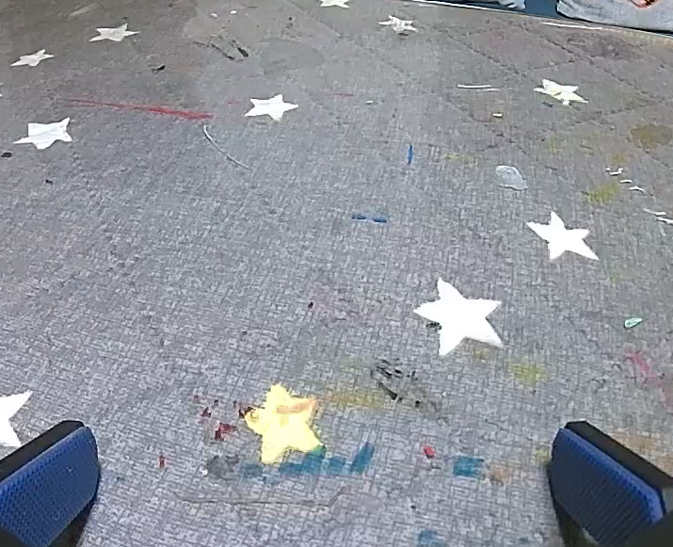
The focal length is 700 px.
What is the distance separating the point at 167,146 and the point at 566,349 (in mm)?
167

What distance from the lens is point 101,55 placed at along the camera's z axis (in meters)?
0.340

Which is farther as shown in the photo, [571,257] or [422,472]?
[571,257]

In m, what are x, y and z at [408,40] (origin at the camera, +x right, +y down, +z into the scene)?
(0.038, -0.124, 0.356)

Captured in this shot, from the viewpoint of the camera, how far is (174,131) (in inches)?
10.70

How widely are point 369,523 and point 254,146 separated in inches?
6.37

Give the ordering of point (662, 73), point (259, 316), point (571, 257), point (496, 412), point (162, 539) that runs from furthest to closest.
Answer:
point (662, 73) > point (571, 257) > point (259, 316) > point (496, 412) > point (162, 539)

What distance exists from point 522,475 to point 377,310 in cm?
6.4

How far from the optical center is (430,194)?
23.8 centimetres

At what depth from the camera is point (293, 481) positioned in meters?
0.149

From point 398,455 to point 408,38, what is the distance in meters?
0.262

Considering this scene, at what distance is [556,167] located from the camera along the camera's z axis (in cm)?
25.3

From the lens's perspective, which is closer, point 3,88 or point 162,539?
point 162,539

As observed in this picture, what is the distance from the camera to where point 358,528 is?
139mm

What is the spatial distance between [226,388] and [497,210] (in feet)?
0.372

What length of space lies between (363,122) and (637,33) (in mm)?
219

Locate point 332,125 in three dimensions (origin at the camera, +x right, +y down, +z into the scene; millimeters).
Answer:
(-1, -59, 275)

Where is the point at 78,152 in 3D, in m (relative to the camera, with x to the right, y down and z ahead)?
(-0.101, -0.047, 0.259)

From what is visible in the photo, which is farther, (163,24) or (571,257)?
(163,24)

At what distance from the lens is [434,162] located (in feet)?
0.835

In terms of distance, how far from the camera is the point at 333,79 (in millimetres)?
313

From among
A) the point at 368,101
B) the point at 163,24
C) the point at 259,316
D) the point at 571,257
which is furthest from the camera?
the point at 163,24

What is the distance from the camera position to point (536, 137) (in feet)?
0.889
